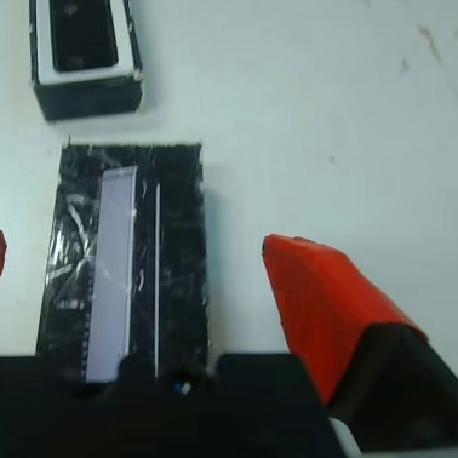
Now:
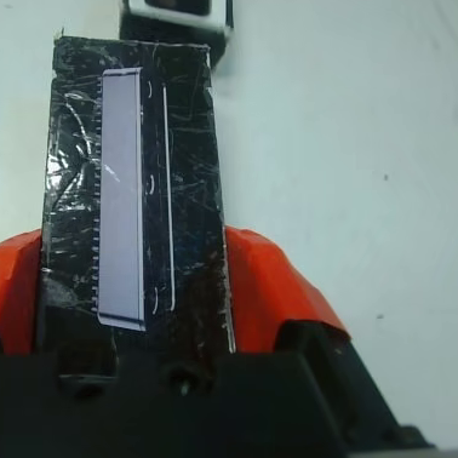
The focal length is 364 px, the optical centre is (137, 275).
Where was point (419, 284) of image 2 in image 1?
[392, 262]
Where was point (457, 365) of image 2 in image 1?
[448, 337]
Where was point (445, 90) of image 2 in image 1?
[386, 43]
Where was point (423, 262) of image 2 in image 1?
[392, 238]
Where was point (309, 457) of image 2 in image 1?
on the gripper
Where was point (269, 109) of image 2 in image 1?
[203, 127]
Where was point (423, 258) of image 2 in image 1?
[391, 234]
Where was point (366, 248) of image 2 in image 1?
[328, 242]
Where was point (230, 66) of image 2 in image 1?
[157, 95]
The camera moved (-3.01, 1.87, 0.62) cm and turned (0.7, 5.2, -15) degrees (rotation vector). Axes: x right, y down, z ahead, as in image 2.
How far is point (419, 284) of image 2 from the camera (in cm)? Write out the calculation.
Match in image 1: (392, 262)
Lens distortion: small
With the camera's turn undone = (392, 262) rotated by (-0.7, -5.2, 15) degrees = (341, 326)
Disparity in x = 341 − 419 = -78 px
Pixels from centre = 341 − 137 = 204 px
Depth = (focal length × move right − pixels from centre × move ahead) / disparity = (364 × (-3.01) − 204 × 0.62) / (-78) = (-1095.64 − 126.48) / (-78) = -1222.12 / (-78) = 15.7 cm
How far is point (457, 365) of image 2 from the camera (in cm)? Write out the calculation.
Match in image 1: (448, 337)
Lens distortion: small
With the camera's turn undone = (448, 337) rotated by (-0.7, -5.2, 15) degrees = (371, 407)
Disparity in x = 371 − 457 = -86 px
Pixels from centre = 371 − 137 = 234 px
Depth = (focal length × move right − pixels from centre × move ahead) / disparity = (364 × (-3.01) − 234 × 0.62) / (-86) = (-1095.64 − 145.08) / (-86) = -1240.72 / (-86) = 14.4 cm
